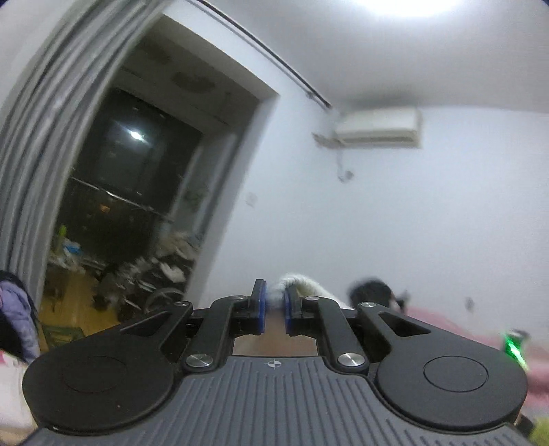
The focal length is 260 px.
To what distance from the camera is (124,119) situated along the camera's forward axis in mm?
2451

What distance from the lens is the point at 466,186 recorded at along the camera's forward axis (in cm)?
139.8

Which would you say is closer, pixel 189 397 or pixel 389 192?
pixel 189 397

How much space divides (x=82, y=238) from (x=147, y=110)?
168.2cm

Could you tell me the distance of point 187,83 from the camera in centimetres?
245.4

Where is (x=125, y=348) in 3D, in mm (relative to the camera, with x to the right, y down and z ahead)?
(-44, 36, 60)

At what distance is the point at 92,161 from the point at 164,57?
137.1 cm

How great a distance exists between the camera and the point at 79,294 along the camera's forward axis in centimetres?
181.1

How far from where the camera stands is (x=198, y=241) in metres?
2.049

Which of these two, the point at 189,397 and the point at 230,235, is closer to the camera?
the point at 189,397

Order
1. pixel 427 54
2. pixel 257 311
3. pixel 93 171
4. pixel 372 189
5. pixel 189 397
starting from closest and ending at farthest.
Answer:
pixel 189 397
pixel 257 311
pixel 427 54
pixel 372 189
pixel 93 171

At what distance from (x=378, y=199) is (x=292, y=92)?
1.144 m

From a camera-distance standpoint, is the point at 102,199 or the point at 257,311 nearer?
the point at 257,311

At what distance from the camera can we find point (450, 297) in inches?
49.93

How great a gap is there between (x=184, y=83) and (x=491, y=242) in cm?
319.7

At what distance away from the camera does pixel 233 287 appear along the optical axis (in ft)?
6.034

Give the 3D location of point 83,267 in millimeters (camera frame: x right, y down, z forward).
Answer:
(-2045, 433, 2150)

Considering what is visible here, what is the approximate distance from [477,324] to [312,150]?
6.155 ft

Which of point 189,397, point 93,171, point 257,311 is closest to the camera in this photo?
point 189,397

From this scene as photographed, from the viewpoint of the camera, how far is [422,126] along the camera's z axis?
1743 mm

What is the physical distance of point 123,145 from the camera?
2.506 metres

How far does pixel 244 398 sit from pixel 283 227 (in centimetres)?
201.4

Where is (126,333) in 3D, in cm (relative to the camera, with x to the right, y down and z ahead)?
(-5.0, 3.6, 7.0)
